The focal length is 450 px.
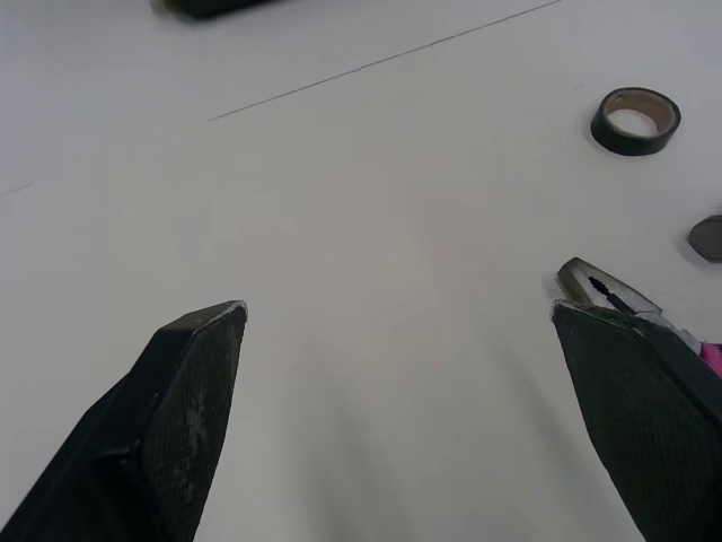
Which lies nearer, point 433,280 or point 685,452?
point 685,452

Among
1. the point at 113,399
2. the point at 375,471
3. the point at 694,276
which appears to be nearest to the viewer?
the point at 113,399

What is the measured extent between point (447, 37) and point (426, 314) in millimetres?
207

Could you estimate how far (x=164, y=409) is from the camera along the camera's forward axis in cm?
6.0

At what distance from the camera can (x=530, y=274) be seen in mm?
199

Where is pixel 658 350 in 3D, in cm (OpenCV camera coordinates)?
(4.6, 1.2, 6.8)

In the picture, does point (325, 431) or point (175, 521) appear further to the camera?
point (325, 431)

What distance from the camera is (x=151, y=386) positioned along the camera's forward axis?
62 mm

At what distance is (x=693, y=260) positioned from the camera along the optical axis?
0.655 feet

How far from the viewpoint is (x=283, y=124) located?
10.29 inches

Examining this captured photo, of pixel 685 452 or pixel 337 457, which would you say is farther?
pixel 337 457

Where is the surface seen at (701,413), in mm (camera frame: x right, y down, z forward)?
(46, 19, 59)

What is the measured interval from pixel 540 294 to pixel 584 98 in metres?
0.137

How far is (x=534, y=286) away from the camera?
0.196m

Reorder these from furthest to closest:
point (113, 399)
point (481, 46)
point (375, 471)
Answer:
point (481, 46), point (375, 471), point (113, 399)

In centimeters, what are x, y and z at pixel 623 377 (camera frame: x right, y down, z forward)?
(4.4, 1.8, 7.5)

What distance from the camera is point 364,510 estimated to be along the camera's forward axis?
0.505 feet

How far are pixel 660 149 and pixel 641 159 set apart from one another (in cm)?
1.3

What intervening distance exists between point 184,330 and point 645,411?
3.01 inches

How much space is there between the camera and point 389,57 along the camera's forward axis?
0.286 metres

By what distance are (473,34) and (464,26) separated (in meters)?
0.012

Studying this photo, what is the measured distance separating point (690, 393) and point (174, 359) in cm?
7.5

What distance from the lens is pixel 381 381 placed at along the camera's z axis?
17.5cm
